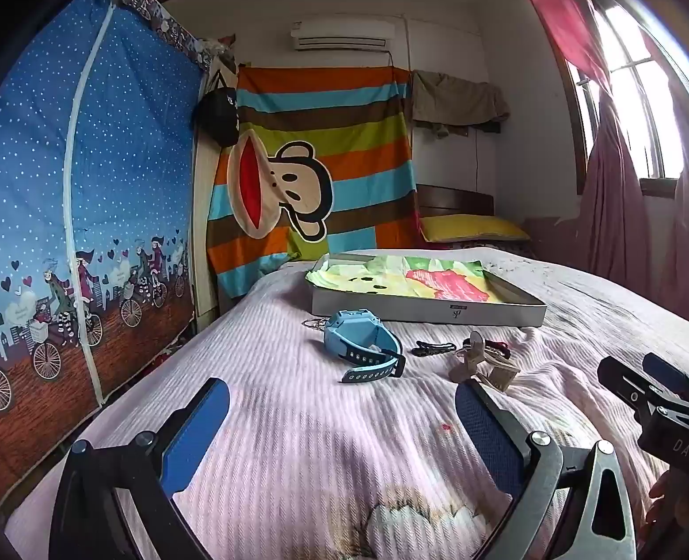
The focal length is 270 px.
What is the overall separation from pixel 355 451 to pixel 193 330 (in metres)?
1.455

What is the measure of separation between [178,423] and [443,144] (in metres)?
2.154

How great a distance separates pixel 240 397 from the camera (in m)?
0.154

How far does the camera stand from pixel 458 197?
1.802 meters

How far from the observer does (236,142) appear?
1.364 meters

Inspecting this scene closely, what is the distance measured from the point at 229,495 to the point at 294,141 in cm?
186.3

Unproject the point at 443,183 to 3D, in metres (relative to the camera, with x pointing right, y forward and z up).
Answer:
(0.714, 1.796, 0.708)

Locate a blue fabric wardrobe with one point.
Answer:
(82, 194)

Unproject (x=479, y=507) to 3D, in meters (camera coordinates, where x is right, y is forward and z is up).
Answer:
(0.067, 0.085, -0.108)

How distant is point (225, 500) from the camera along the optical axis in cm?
8.5

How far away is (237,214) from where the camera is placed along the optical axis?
139.8cm

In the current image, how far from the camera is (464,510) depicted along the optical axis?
0.277 feet

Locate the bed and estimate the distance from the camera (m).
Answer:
(303, 437), 0.128 m

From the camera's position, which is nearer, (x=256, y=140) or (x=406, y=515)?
(x=406, y=515)

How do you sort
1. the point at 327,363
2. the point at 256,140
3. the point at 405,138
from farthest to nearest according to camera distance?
the point at 405,138 → the point at 256,140 → the point at 327,363

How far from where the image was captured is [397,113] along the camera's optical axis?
64.80 inches

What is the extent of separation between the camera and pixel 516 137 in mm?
1475

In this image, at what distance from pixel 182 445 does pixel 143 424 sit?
0.323 feet

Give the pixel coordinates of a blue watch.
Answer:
[363, 344]

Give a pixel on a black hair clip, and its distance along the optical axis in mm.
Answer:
(433, 348), 263 mm

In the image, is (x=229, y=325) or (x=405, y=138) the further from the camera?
(x=405, y=138)
